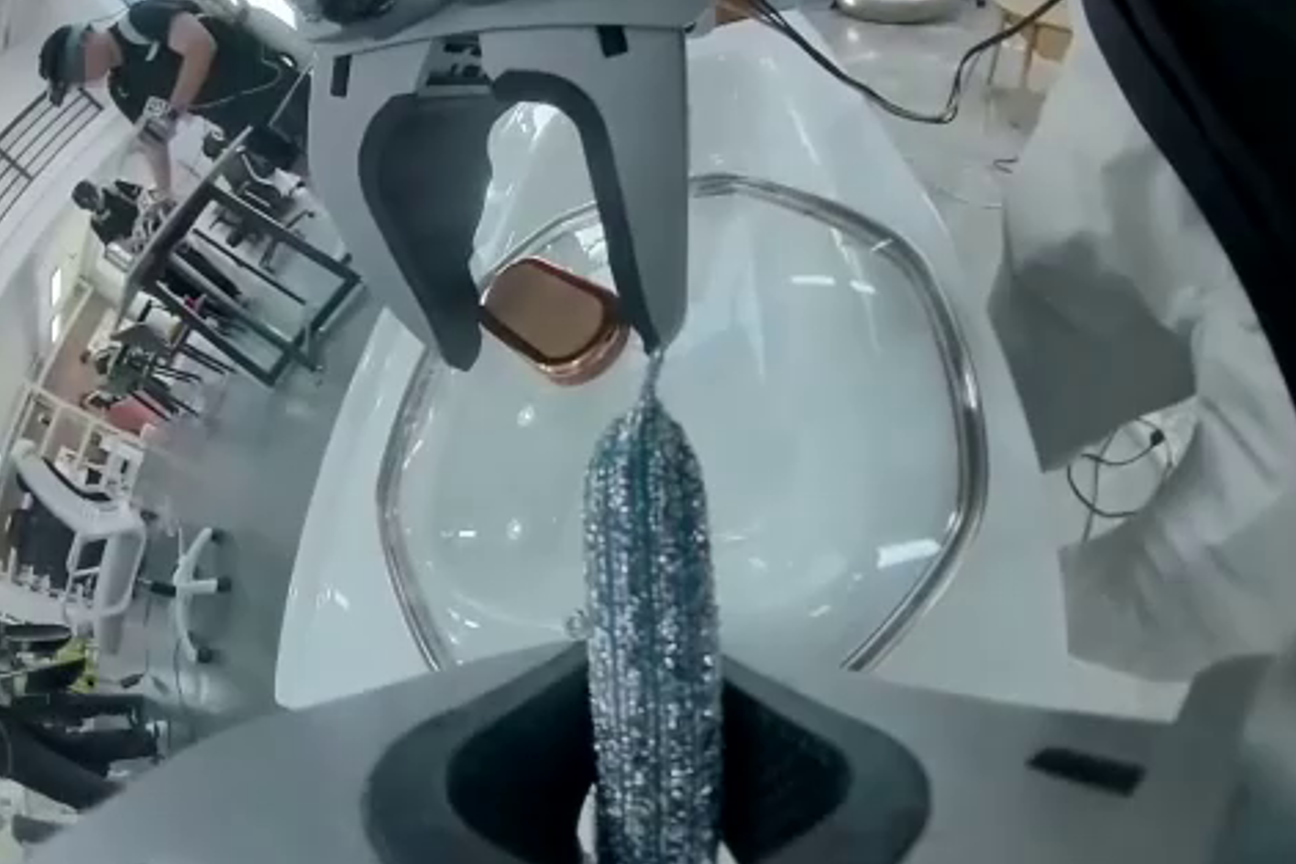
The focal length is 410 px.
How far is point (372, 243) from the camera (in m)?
0.114
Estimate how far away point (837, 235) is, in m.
0.197
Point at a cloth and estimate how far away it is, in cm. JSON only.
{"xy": [653, 636], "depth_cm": 6.6}
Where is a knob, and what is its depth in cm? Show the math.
Position in the image: (551, 317)
Opposite edges: (525, 359), (585, 276)
Apparent size = √((585 - 525)² + (359 - 276)²) = 102 px
Actual size ≈ 3.6 cm
Depth = focal length × actual size / apparent size = 410 × 3.6 / 102 = 14.5 cm
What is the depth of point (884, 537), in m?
0.137
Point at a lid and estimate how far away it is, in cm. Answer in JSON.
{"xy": [848, 416], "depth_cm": 16.2}
